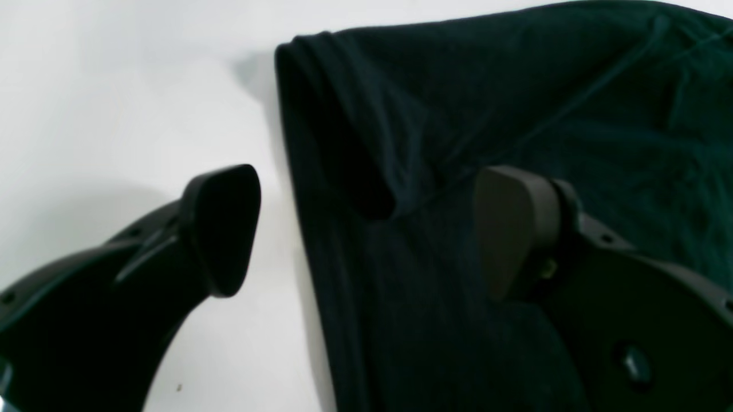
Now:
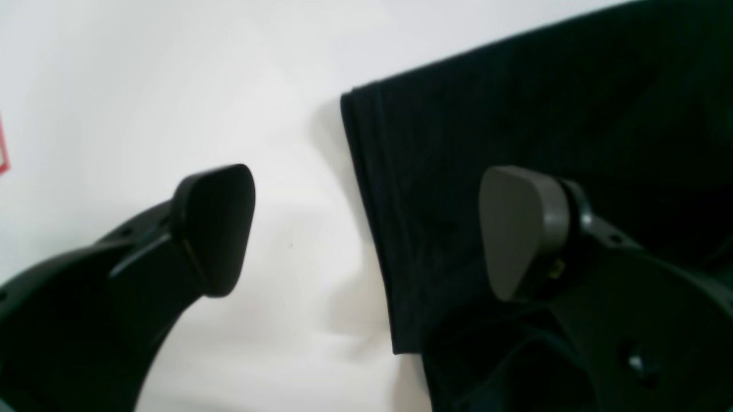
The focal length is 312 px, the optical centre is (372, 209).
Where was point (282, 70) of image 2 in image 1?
[219, 121]
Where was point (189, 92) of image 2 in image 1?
[48, 114]
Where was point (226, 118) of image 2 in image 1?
[106, 167]
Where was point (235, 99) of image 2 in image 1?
[130, 142]
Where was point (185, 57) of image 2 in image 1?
[56, 63]
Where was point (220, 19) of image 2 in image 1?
[135, 31]
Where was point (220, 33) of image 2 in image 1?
[129, 48]
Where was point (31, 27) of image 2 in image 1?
out of view
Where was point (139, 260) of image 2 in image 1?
on the gripper
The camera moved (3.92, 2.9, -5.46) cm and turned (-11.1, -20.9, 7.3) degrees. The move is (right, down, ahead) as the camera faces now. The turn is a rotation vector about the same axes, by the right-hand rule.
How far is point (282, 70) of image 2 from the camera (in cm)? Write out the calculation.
In image 1: (219, 121)
Lens distortion: small
Without the rotation = (219, 121) rotated by (11.1, 20.9, -7.3) degrees = (325, 78)
Parallax in x = 325 − 282 = 43 px
Pixels from centre = 325 − 372 = -47 px
Depth = (focal length × move right − pixels from centre × move ahead) ÷ parallax = (312 × 3.92 − (-47) × (-5.46)) ÷ 43 = (1223.04 − 256.62) ÷ 43 = 966.42 ÷ 43 = 22.5 cm
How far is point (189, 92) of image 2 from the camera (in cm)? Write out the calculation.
In image 1: (48, 114)
Lens distortion: too large to triangulate
Depth by eye ≈ 24.3 cm
